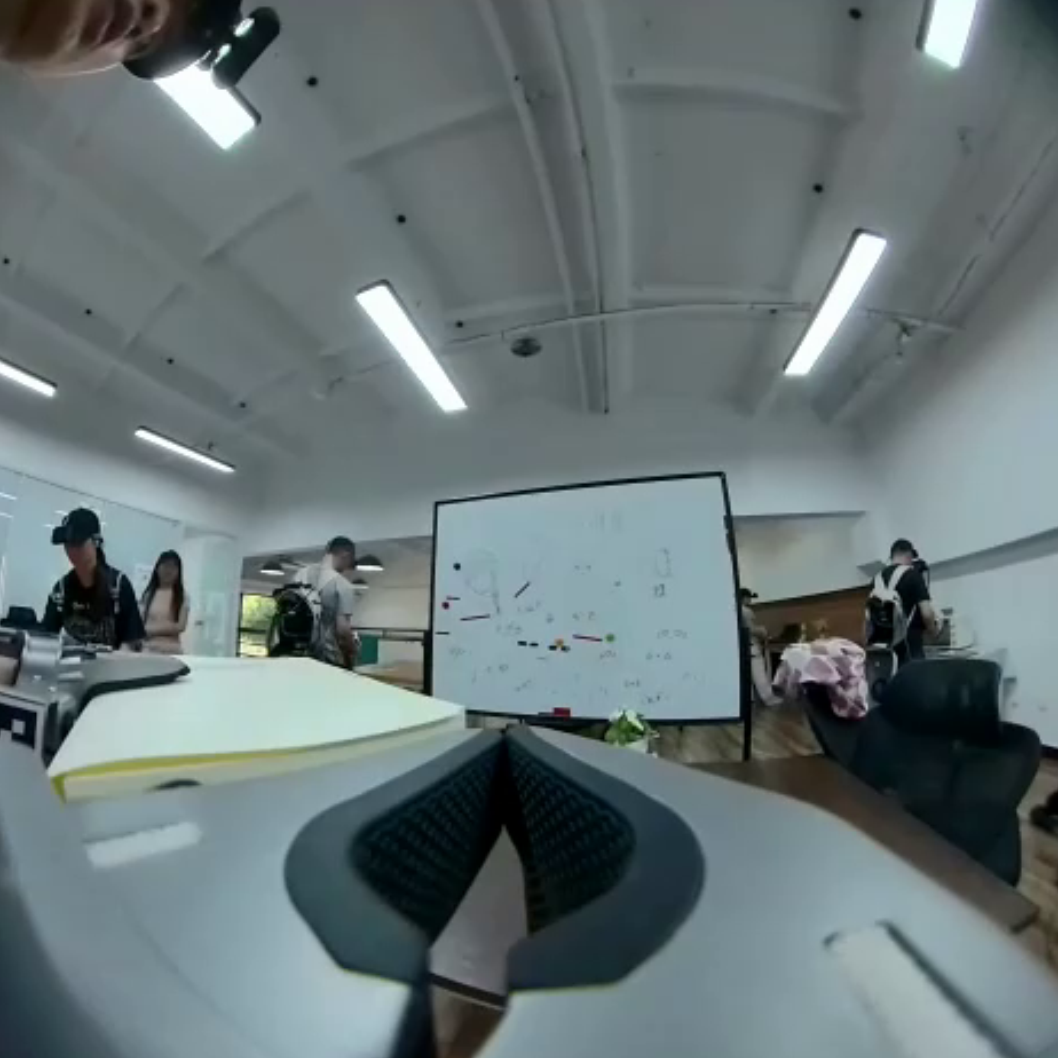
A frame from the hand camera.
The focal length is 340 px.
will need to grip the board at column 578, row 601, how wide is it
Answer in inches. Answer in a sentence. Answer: The real-world width of the board at column 578, row 601 is close to 47.6 in.
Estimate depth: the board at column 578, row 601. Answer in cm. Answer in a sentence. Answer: The distance from the camera to the board at column 578, row 601 is 128.0 cm.
